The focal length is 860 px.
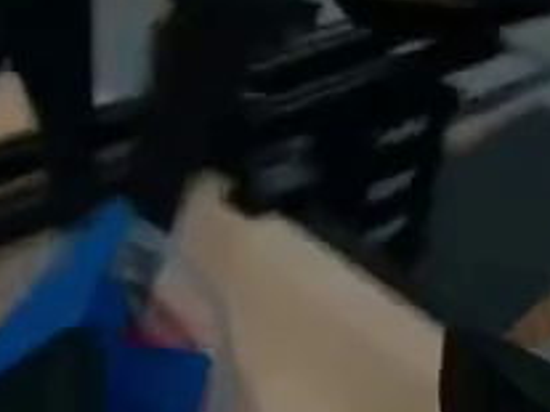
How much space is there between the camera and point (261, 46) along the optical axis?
18.0 cm

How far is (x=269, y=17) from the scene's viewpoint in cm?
17.8

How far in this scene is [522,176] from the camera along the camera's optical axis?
2.127m

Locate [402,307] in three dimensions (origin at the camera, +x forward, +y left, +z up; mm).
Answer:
(424, -61, -49)

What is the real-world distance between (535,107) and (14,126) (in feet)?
6.967

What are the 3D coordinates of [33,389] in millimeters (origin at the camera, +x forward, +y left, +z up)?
(83, 24, -18)

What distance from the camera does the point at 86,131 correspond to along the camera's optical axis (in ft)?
0.593

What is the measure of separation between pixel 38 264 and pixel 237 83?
0.908ft

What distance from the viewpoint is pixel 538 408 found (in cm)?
8.5

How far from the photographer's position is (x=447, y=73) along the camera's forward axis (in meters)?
0.632

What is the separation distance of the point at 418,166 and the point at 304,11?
18.73 inches

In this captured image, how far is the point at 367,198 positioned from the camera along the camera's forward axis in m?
0.625

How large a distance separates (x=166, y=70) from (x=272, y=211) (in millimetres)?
306

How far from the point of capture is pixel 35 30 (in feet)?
0.556

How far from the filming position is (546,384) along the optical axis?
0.089m

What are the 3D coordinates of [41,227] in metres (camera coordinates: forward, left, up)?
(0.445, 0.124, -0.011)
